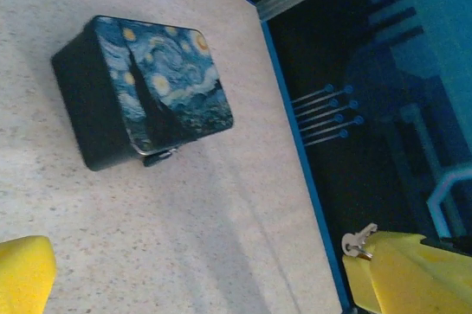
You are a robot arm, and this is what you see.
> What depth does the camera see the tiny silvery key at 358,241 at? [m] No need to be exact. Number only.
0.20
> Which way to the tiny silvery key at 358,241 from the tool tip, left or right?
right
